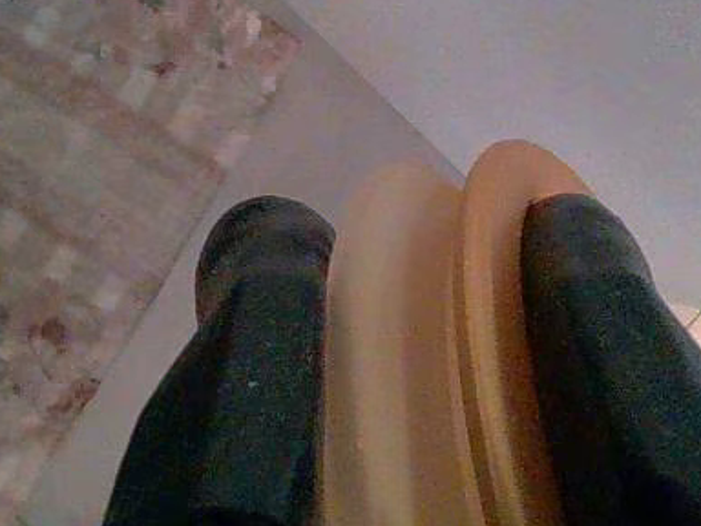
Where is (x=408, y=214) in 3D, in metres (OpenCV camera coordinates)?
(0.007, -0.006, 0.088)

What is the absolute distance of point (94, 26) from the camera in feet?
2.11

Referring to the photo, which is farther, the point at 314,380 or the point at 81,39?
the point at 81,39

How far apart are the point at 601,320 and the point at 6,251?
667 millimetres

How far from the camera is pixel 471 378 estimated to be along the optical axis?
68mm

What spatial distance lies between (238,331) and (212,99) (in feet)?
2.02

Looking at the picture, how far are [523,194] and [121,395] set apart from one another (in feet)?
2.06

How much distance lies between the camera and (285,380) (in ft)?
0.21

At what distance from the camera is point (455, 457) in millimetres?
66

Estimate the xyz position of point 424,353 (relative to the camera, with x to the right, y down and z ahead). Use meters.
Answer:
(0.007, 0.009, 0.073)

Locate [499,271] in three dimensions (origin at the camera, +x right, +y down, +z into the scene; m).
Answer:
(0.016, 0.001, 0.079)

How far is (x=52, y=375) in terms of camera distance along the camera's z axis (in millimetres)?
660

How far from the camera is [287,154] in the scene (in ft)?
2.18

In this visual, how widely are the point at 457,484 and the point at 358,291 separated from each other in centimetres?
2.3

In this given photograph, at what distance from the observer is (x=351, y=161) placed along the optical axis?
2.194 ft

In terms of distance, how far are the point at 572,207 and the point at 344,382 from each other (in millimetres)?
34

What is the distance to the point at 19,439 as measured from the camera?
0.66 metres

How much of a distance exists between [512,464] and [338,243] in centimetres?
3.5

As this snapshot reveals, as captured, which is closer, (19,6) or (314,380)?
(314,380)

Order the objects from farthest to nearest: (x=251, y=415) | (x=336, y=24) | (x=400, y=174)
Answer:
(x=336, y=24) → (x=400, y=174) → (x=251, y=415)

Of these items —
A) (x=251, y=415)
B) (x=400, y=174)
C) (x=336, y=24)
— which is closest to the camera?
(x=251, y=415)

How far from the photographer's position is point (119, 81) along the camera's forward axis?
0.65 meters
